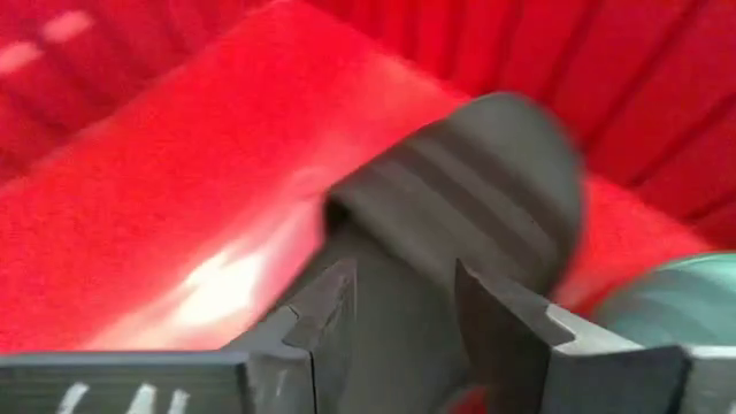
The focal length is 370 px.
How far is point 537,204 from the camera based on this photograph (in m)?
0.183

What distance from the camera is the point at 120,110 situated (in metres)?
0.251

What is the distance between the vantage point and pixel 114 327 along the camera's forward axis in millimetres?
190

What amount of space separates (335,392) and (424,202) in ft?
0.388

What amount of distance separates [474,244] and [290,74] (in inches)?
6.92

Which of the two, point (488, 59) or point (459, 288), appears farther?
point (488, 59)

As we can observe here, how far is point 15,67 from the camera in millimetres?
209

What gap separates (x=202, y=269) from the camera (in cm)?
20.3

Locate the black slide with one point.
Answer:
(461, 173)

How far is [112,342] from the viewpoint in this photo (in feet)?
0.615

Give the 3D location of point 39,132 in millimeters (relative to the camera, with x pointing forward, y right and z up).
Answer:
(235, -212, 49)

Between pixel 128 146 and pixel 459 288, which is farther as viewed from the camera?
pixel 128 146

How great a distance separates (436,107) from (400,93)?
0.026 metres

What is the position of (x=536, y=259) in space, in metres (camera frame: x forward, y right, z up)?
(0.173, 0.075, -0.023)

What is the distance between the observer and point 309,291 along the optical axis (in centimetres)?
8.0

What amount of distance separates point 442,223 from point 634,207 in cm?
12.0

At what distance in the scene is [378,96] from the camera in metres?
0.249

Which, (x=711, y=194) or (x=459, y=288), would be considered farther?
(x=711, y=194)
